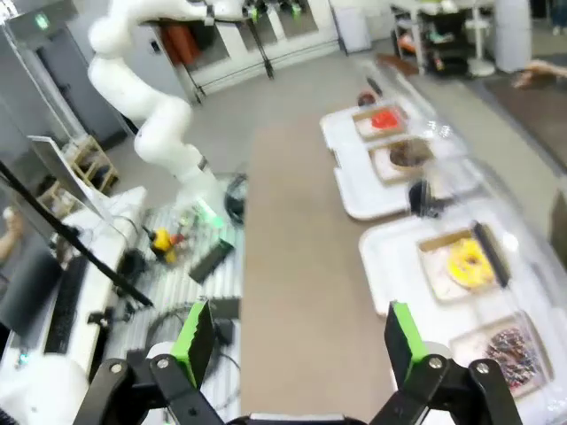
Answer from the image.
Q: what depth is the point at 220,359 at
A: It's about 699 mm away.
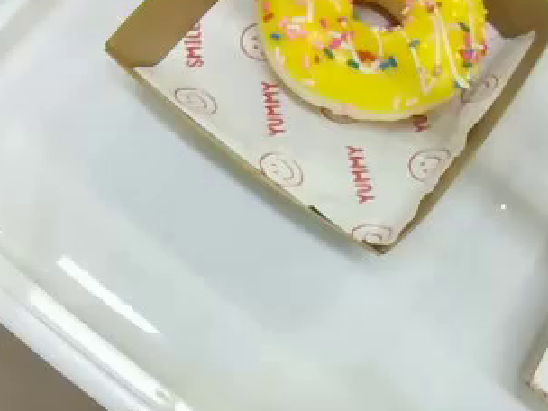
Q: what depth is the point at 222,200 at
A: It's about 253 mm away.
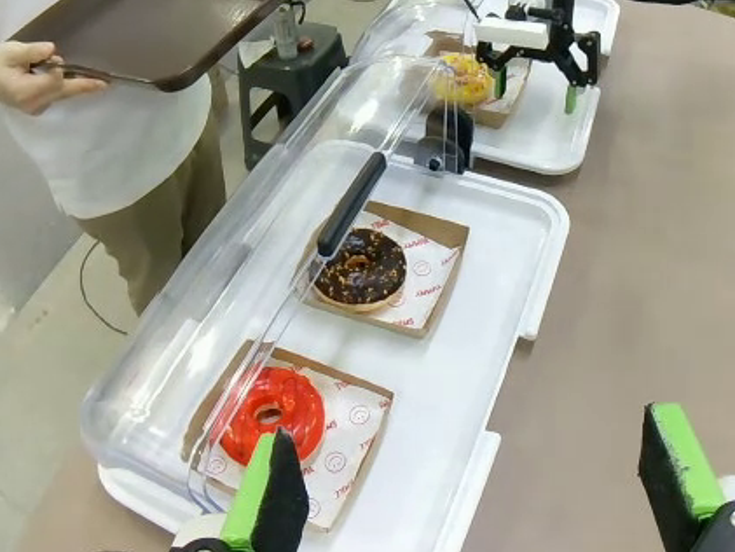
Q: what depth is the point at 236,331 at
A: It's about 399 mm away.
